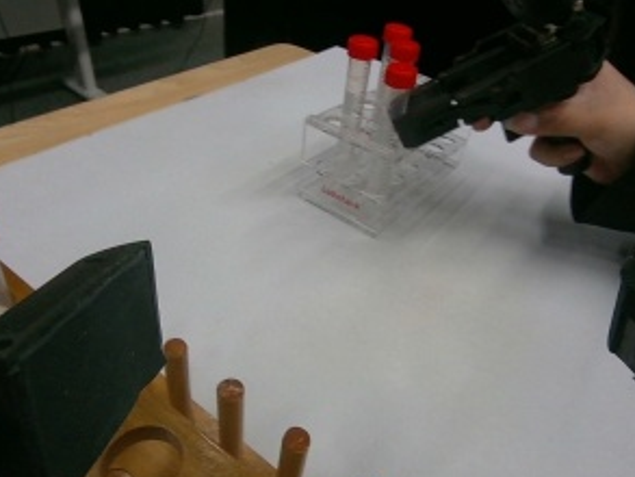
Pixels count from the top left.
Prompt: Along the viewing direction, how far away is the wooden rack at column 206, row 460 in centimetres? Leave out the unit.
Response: 14.3

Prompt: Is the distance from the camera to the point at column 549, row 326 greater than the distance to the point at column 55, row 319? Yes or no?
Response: Yes.

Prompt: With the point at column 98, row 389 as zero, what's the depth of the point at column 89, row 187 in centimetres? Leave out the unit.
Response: 31.0

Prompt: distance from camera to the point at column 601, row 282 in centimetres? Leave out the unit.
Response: 35.2

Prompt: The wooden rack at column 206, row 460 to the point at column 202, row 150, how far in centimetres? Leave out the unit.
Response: 34.1

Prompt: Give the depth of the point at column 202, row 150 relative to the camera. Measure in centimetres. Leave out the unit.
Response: 44.2

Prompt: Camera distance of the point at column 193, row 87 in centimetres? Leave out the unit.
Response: 58.5

